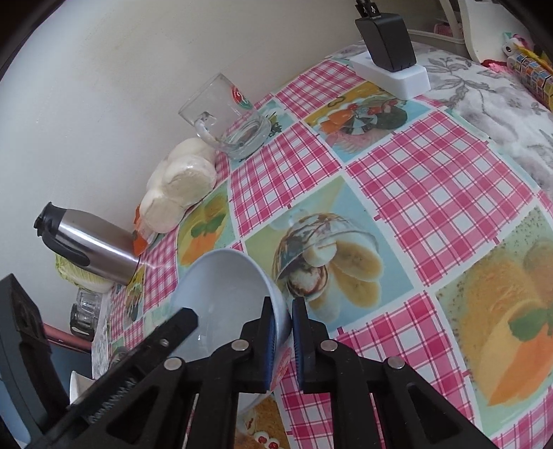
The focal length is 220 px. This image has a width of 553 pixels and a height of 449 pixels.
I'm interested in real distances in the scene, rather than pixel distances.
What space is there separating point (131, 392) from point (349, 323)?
12.8 centimetres

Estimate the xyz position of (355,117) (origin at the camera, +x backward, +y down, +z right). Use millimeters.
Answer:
(-208, -120, 86)

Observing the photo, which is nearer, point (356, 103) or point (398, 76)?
point (398, 76)

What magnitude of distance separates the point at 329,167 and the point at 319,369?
0.17m

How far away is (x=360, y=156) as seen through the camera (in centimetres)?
18.2

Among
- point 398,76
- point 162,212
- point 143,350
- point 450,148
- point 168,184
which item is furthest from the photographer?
point 162,212

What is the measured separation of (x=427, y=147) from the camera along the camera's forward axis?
0.14 metres

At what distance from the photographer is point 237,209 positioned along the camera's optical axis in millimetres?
249

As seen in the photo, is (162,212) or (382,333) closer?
(382,333)

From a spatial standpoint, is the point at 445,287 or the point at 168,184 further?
the point at 168,184

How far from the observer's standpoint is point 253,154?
29.8cm

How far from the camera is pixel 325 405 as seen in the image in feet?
0.34

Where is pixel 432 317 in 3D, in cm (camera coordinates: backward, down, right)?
(-9.6, 5.3, 9.3)

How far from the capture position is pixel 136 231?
1.194ft

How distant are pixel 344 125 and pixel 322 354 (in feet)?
0.72

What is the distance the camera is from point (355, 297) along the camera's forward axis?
13.2 centimetres

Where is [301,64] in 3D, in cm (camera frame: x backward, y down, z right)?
(-38.2, -35.7, 5.3)

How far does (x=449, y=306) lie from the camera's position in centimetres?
9.2

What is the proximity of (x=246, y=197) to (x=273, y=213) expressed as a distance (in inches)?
2.01

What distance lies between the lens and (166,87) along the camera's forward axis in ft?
1.14

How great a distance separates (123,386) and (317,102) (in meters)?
0.34

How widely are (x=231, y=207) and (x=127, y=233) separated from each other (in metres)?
0.34

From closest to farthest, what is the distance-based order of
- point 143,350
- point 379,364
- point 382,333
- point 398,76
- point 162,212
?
point 379,364, point 143,350, point 382,333, point 398,76, point 162,212
